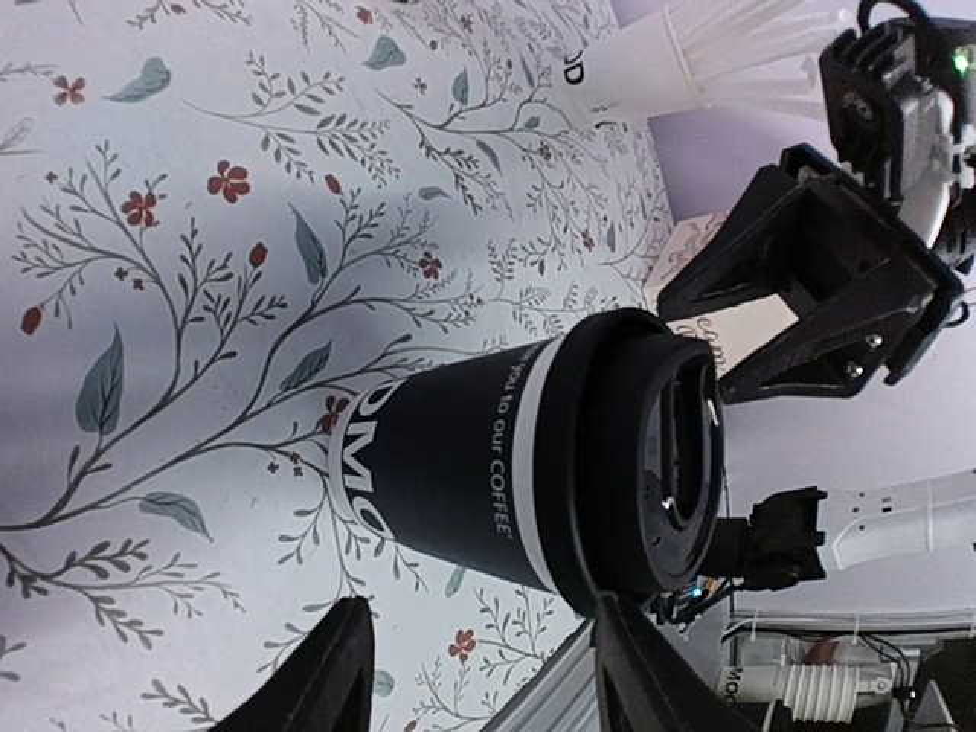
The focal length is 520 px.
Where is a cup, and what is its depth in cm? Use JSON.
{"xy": [554, 465], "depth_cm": 10.9}
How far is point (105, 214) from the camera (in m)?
0.13
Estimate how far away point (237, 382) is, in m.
0.16
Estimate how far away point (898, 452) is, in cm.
51.7
